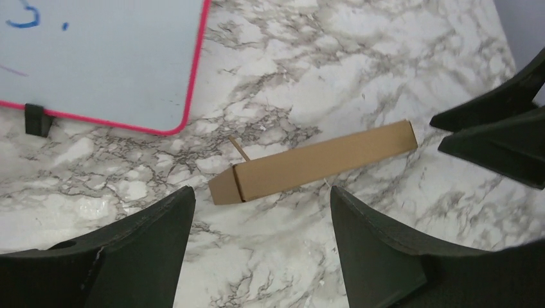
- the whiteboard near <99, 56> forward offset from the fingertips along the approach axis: 14.4 cm
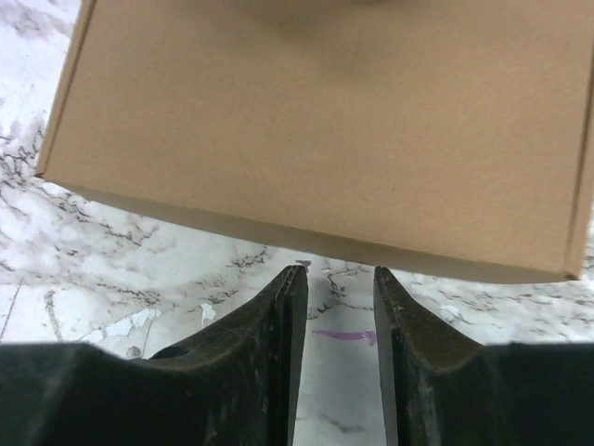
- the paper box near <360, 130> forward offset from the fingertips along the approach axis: 3.1 cm
